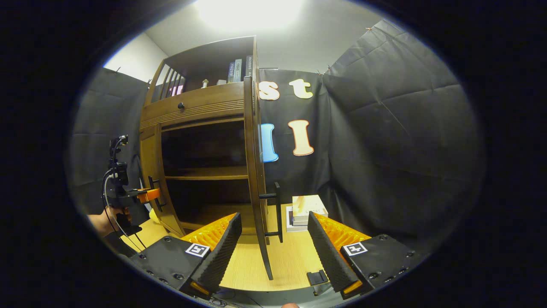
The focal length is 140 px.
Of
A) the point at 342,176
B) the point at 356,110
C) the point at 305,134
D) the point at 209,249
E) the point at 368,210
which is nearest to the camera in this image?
the point at 209,249

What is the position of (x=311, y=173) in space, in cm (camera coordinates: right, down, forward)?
(31.6, 15.7, 113.9)

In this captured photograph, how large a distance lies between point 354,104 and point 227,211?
3.636 ft

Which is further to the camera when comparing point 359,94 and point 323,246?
point 359,94

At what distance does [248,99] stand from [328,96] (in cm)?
117.8

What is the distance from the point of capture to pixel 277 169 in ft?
3.602

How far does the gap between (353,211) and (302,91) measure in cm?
121.5

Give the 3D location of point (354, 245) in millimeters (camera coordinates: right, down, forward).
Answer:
(53, 66, 60)

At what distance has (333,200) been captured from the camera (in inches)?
40.69

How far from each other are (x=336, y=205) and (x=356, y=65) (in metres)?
1.216

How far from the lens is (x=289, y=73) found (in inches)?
46.61

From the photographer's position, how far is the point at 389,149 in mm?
490

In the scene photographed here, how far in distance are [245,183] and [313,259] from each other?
0.666 meters

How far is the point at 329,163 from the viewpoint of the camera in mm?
1106

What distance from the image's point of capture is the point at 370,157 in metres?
0.639

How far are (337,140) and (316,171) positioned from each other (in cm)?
34.9

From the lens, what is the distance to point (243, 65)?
561 millimetres

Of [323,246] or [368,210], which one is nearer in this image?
[323,246]

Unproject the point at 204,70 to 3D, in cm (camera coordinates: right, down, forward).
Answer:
(-49.7, -69.6, 69.4)

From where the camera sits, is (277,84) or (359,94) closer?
(359,94)

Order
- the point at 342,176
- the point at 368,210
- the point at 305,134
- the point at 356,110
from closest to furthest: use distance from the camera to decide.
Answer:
1. the point at 368,210
2. the point at 356,110
3. the point at 342,176
4. the point at 305,134

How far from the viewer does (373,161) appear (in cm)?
61.1

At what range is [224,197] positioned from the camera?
0.882 m
